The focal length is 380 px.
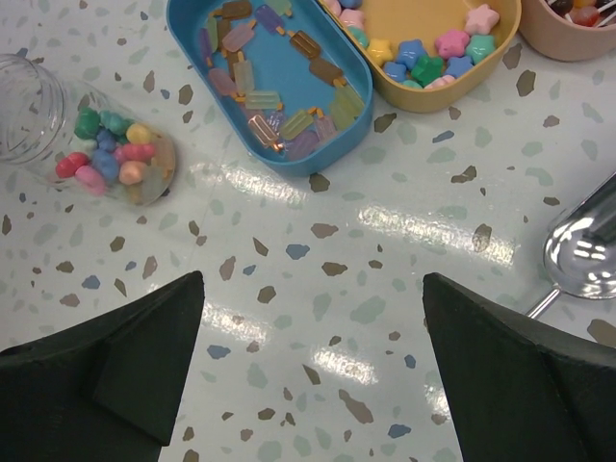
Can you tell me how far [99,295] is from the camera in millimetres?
330

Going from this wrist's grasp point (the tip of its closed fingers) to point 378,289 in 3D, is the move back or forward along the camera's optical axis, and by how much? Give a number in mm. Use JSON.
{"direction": "forward", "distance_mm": 132}

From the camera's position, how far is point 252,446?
0.288 m

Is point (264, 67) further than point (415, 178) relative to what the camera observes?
Yes

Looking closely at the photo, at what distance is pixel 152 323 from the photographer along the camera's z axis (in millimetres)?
104

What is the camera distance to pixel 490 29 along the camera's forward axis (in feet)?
0.882

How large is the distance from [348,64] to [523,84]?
0.426 feet

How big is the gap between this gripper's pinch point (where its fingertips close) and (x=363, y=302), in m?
0.142

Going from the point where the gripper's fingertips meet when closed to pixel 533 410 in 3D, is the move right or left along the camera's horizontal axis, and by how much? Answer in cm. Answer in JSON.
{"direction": "right", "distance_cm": 4.5}

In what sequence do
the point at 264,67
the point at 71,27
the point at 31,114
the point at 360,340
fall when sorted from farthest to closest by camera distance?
the point at 71,27
the point at 264,67
the point at 360,340
the point at 31,114

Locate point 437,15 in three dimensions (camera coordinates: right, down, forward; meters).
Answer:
(0.094, -0.171, 0.289)

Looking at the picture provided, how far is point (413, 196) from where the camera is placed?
0.284m

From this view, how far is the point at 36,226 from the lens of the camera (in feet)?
1.159

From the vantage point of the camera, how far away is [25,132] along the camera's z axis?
0.686 ft

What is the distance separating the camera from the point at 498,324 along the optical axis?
0.091 m

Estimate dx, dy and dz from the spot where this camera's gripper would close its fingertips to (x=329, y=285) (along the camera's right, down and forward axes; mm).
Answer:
(12, 19, 140)

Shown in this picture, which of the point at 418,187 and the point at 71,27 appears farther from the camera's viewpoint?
the point at 71,27

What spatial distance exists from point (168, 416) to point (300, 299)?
0.595 feet

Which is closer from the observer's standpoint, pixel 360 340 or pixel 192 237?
pixel 360 340

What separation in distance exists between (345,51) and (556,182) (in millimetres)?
179

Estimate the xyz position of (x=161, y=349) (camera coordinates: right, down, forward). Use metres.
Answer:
(-0.045, 0.033, 0.109)

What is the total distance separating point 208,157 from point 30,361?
0.912 ft

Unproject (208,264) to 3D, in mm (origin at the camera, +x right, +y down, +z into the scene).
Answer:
(-88, 22, 312)

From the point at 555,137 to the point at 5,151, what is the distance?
352 millimetres

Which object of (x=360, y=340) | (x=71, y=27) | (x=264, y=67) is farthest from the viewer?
(x=71, y=27)

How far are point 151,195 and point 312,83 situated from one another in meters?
0.161

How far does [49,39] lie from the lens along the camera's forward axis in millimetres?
375
